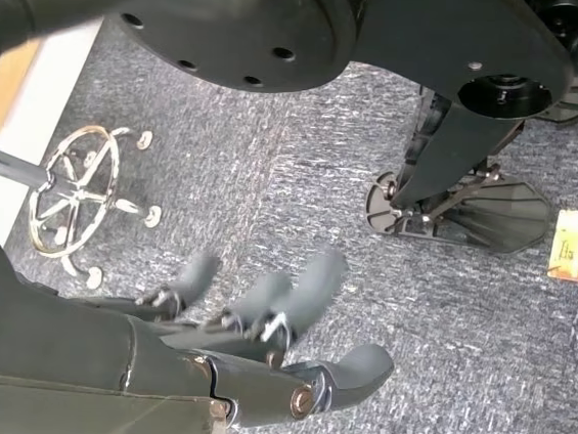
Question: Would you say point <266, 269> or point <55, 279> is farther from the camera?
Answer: point <55, 279>

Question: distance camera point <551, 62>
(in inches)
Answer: approximately 8.3 inches

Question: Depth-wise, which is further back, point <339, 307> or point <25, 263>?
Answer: point <25, 263>

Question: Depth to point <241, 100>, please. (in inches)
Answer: approximately 38.1 inches

